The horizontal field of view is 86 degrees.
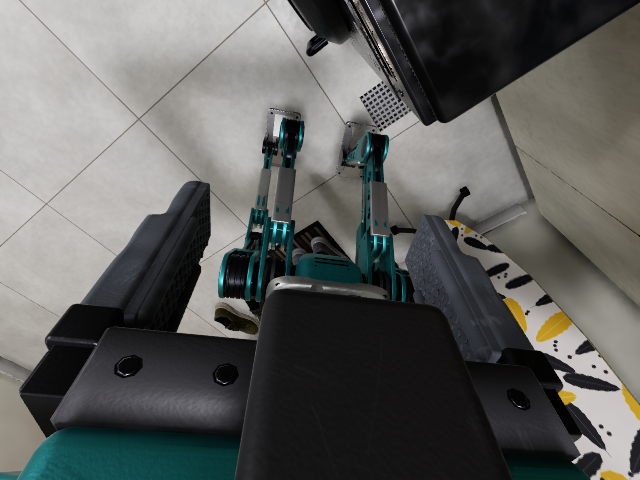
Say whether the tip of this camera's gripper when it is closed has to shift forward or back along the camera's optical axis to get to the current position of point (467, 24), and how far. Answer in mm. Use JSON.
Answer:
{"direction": "forward", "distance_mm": 90}

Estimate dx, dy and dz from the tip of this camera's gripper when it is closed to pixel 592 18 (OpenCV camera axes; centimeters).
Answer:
(20.1, -15.5, 9.0)

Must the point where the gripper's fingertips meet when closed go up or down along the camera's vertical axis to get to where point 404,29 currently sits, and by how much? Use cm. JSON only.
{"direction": "up", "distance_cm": 14.8}

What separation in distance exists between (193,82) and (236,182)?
1.244 ft

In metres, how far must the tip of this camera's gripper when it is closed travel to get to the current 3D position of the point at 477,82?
0.21

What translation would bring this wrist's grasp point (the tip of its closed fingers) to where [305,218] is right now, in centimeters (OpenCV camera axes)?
(-6.0, -8.5, 129.9)

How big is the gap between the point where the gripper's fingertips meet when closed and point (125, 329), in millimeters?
100

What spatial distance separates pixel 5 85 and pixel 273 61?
2.953 ft

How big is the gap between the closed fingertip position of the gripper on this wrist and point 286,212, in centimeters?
51.7

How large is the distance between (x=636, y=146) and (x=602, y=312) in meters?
0.62

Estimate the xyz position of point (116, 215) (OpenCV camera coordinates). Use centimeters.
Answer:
(-85.7, -10.3, 143.0)

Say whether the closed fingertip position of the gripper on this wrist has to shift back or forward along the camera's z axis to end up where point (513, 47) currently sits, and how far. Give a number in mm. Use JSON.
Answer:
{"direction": "forward", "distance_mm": 100}

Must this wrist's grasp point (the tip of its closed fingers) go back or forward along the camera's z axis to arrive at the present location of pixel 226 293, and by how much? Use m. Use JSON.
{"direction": "forward", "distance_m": 0.444}

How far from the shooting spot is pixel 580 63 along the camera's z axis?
0.59 meters

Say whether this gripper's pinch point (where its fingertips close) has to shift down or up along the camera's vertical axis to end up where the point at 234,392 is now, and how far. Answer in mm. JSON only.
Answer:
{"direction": "down", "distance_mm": 35}

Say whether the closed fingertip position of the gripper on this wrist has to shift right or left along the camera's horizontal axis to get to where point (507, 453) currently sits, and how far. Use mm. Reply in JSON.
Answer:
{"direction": "right", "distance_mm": 37}

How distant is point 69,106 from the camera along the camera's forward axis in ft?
3.85

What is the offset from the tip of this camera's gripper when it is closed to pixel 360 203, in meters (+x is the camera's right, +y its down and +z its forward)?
(0.172, -0.145, 1.262)

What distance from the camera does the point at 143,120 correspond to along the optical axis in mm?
1207

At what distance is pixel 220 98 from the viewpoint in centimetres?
116.9
